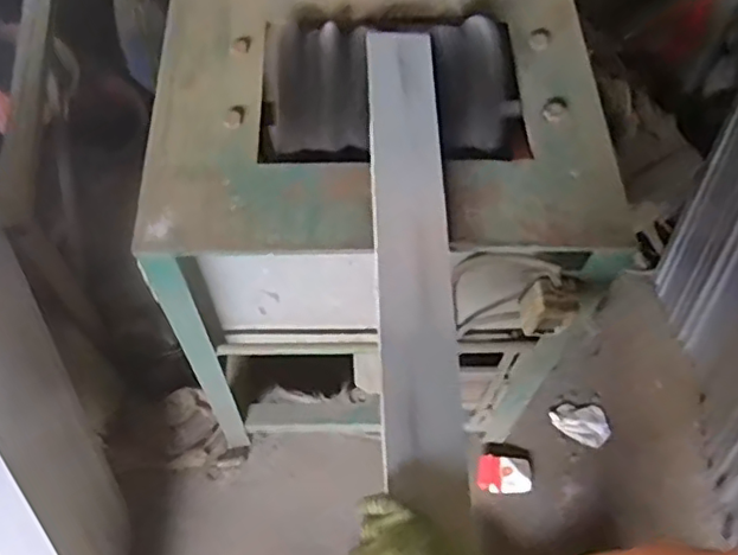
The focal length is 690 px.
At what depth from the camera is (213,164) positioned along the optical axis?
0.839 metres

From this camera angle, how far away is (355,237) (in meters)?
0.810

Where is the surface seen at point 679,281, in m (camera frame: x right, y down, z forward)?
(0.658, 0.009, 1.530)

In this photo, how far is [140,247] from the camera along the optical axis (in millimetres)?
776

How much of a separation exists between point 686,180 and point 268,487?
1064mm

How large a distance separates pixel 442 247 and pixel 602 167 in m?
0.244

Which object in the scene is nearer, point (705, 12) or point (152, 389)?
point (152, 389)

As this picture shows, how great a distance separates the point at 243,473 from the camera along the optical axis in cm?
139.4

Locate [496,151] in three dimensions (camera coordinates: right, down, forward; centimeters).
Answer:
(15.7, -15.7, 87.1)

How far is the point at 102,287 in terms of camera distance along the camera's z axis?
1.232 m

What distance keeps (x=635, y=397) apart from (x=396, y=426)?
39.14 inches

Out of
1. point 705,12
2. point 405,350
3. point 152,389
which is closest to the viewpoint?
point 405,350

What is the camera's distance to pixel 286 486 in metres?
1.405

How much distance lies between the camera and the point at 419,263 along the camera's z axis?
737mm

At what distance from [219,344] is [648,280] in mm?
1045

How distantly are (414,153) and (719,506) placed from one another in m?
1.051

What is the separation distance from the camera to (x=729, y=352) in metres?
1.454

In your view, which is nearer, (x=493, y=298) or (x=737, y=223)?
(x=493, y=298)

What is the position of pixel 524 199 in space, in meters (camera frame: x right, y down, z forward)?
(0.185, -0.094, 0.848)

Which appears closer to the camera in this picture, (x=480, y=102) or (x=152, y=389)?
(x=480, y=102)

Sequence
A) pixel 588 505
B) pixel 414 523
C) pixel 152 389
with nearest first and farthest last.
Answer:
pixel 414 523, pixel 588 505, pixel 152 389

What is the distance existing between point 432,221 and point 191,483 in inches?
34.76

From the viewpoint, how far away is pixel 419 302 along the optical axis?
72.6 cm
